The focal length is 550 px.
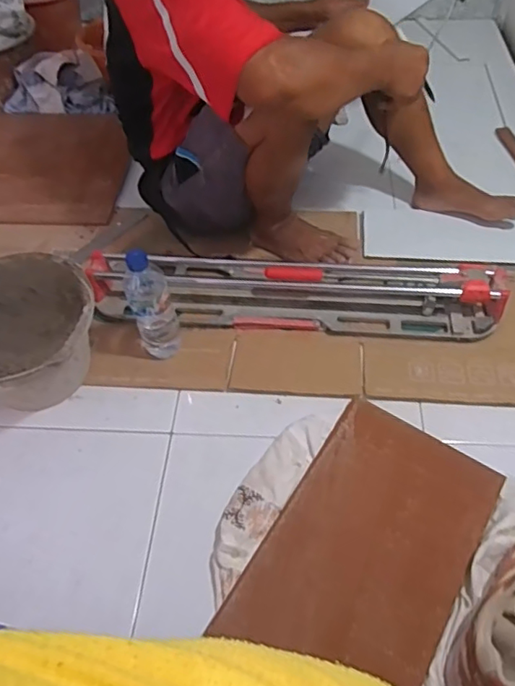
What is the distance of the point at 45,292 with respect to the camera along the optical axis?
94.5 cm

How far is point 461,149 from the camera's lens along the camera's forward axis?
122.9 centimetres

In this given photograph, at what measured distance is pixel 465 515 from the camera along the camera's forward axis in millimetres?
778

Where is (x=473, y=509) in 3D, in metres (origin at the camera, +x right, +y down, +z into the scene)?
(0.302, 0.230, 0.780)

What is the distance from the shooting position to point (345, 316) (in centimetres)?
99.7

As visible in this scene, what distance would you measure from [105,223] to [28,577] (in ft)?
2.282

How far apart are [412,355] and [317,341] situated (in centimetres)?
16.6

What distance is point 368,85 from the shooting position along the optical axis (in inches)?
31.18

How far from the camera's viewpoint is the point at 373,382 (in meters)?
0.927

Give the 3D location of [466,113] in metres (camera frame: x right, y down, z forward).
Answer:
(0.535, -0.588, 1.343)

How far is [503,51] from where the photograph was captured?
156.7 centimetres

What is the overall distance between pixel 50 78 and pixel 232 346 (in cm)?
93.9

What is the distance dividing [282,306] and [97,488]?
1.415 feet

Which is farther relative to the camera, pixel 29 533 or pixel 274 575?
pixel 29 533

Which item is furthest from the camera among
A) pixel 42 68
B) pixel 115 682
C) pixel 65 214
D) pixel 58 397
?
pixel 42 68

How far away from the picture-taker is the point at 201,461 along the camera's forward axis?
2.855 feet

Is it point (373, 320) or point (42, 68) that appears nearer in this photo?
point (373, 320)

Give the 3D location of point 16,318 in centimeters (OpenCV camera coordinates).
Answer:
(-40.0, -4.3, 93.3)

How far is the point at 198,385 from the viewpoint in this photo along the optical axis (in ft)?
3.147

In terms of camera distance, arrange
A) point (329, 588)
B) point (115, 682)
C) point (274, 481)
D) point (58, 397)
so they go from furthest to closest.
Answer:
point (58, 397)
point (274, 481)
point (329, 588)
point (115, 682)

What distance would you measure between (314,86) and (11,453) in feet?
2.364

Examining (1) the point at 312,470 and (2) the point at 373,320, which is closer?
(1) the point at 312,470

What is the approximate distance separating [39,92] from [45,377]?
36.45 inches
